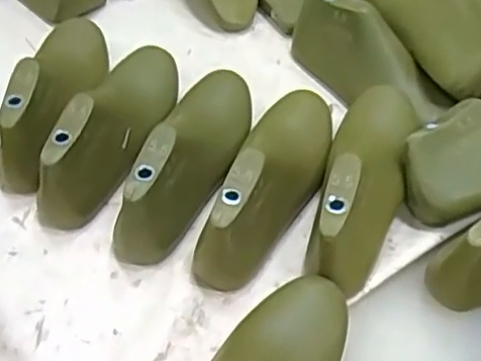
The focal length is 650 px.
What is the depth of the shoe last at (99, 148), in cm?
59.1
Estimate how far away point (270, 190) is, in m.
0.520
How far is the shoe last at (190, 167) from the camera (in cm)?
57.2
